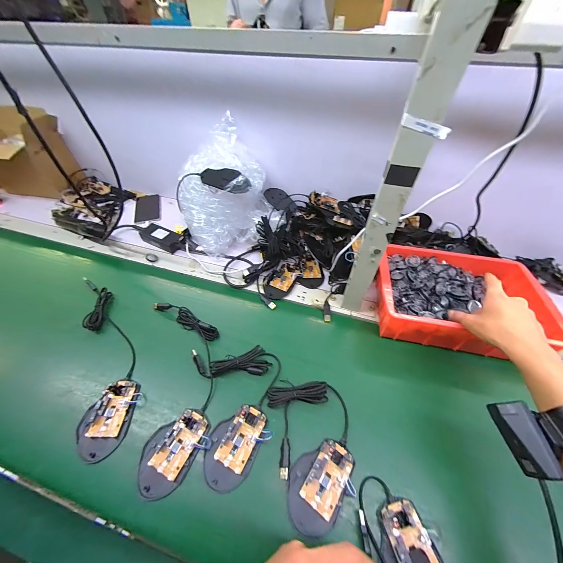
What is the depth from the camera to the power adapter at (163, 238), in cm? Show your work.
Edges: (140, 228), (181, 246)
True size across the view ≈ 12.1 cm
Size in pixels = √((181 − 140)² + (246 − 228)²) = 45 px
Focal length ≈ 240 px
Depth = focal length × true size ÷ size in pixels = 240 × 12.1 ÷ 45 = 64.5 cm
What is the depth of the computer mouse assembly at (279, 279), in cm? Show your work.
Edges: (296, 265), (266, 297)
True size across the view ≈ 10.3 cm
Size in pixels = √((296 − 266)² + (297 − 265)²) = 44 px
Depth = focal length × true size ÷ size in pixels = 240 × 10.3 ÷ 44 = 56.2 cm
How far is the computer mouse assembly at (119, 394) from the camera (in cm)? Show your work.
Edges: (105, 287), (95, 464)
True size across the view ≈ 32.9 cm
Size in pixels = √((105 − 95)² + (464 − 287)²) = 177 px
Depth = focal length × true size ÷ size in pixels = 240 × 32.9 ÷ 177 = 44.6 cm
